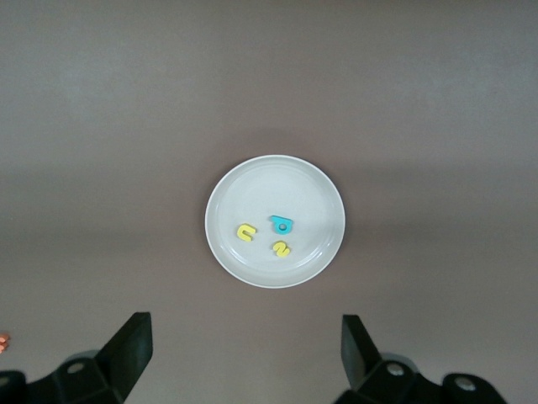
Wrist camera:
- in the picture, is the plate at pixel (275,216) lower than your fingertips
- no
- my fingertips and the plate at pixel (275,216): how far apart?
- 313 millimeters
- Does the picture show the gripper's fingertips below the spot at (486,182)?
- yes
